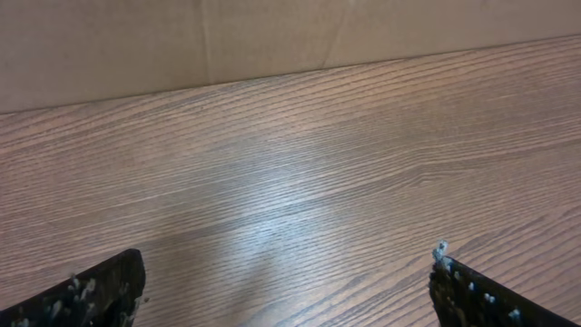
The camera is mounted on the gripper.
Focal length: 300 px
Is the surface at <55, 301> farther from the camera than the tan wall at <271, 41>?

no

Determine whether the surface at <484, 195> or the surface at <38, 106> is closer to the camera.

the surface at <38, 106>

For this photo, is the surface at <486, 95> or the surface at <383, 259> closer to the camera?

the surface at <383, 259>

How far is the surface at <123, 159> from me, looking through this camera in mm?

315 millimeters

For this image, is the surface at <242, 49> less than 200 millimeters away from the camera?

no

